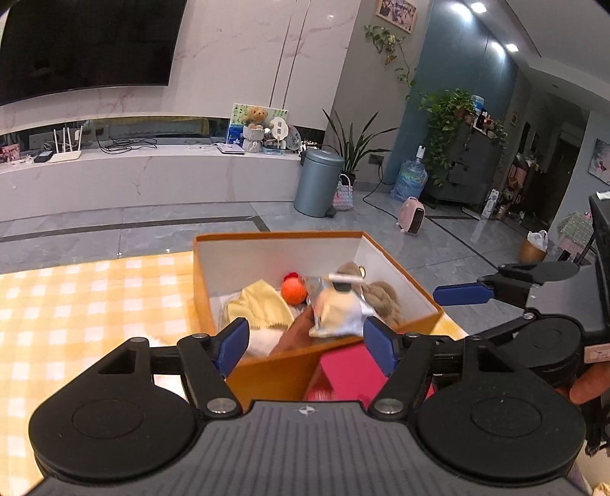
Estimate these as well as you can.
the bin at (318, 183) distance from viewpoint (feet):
5.5
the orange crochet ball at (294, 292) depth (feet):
1.4
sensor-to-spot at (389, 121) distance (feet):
7.1
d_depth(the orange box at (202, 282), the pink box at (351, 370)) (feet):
0.2
